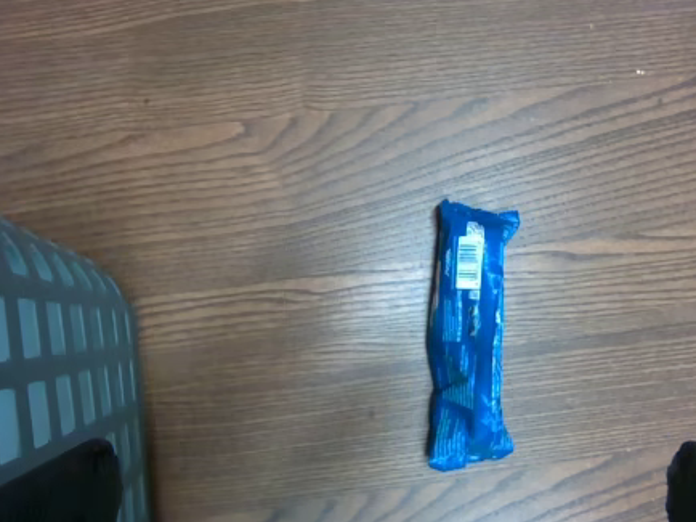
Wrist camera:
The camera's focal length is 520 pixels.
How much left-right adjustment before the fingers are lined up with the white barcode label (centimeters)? Right 5.8 cm
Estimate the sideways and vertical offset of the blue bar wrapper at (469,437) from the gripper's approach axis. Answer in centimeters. Right 5.8 cm; down 18.5 cm
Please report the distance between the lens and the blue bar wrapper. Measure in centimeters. Approx. 36.7 cm
